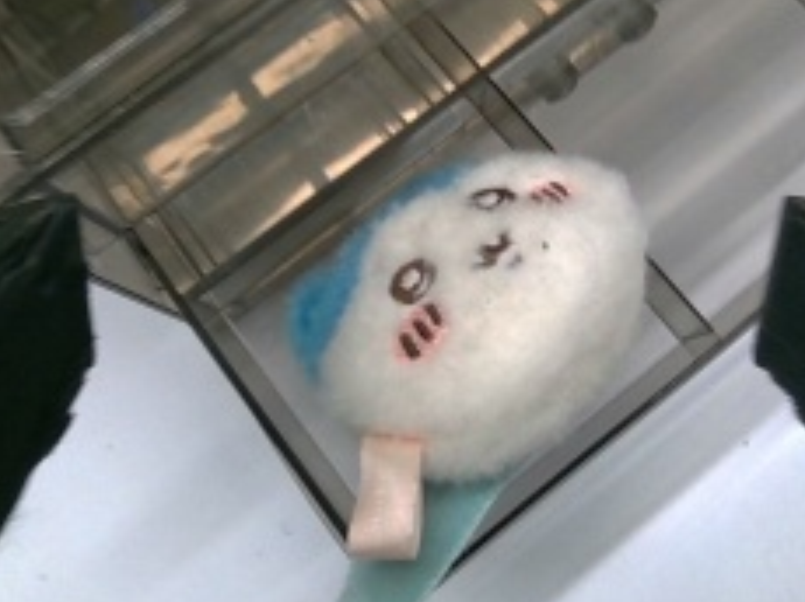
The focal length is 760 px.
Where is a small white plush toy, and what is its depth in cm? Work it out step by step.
Pixel: (463, 320)
Edges: (347, 423), (628, 197)
Apparent size = √((628 - 347)² + (423 - 197)²) = 361 px
Physical size ≈ 5.9 cm
Distance from the camera = focal length × physical size / apparent size = 760 × 5.9 / 361 = 12.4 cm
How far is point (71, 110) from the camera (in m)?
0.103
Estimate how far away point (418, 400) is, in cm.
11.3
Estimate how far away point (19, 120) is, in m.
0.104
